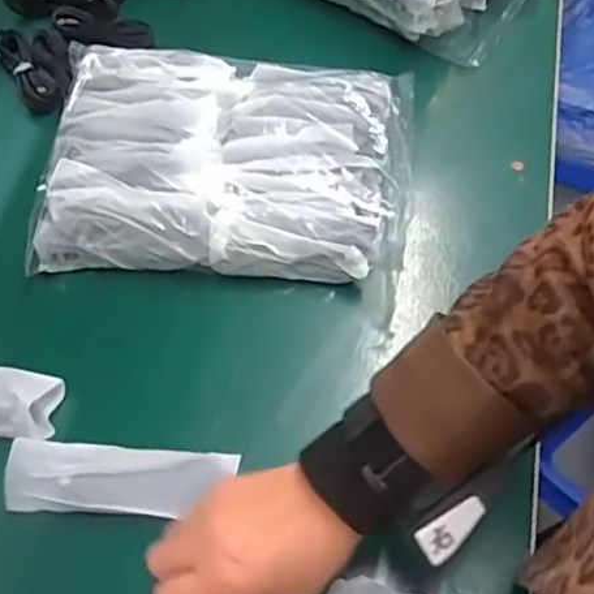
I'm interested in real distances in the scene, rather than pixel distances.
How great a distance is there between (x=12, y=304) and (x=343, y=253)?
0.277 meters

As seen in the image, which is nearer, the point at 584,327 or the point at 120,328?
the point at 584,327

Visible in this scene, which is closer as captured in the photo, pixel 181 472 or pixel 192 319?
pixel 181 472

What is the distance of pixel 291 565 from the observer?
42.3 cm

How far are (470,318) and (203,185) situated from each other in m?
0.253

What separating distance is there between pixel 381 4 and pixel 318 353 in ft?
1.143

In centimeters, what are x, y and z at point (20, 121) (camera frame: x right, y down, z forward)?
(-26.3, -16.6, 68.9)

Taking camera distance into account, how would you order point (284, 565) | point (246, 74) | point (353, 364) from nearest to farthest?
point (284, 565)
point (353, 364)
point (246, 74)

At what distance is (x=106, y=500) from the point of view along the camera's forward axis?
1.673 ft

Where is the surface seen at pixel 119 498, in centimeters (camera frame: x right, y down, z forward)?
(-12.0, 13.5, 51.0)

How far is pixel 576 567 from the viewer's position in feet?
0.960

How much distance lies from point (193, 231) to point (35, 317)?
0.153 m

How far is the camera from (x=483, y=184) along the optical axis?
0.654 metres

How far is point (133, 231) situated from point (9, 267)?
133 millimetres

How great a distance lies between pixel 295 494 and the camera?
0.441m

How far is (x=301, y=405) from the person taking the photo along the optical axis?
0.576m

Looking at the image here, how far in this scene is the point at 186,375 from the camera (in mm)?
588

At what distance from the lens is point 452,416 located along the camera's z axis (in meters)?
0.399

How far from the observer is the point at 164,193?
571 millimetres

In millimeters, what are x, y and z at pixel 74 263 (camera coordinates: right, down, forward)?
(-183, -27, 607)

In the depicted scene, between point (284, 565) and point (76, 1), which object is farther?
point (76, 1)

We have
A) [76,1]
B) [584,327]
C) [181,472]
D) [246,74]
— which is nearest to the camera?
[584,327]

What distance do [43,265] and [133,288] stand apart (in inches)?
3.00
